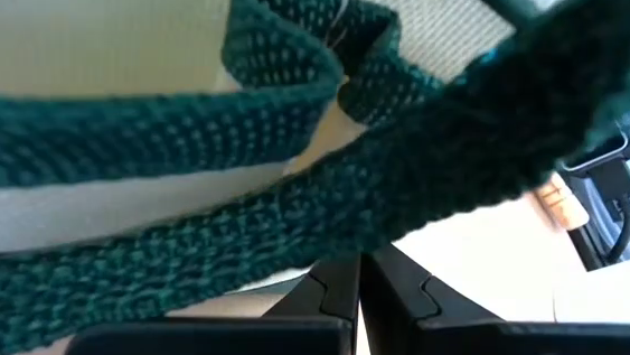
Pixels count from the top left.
The surface at (x=316, y=290) appears at a camera distance of 67 mm.
The surface at (x=529, y=245) appears at a camera distance of 221 mm.
The surface at (x=439, y=307) appears at a camera distance of 61 mm.
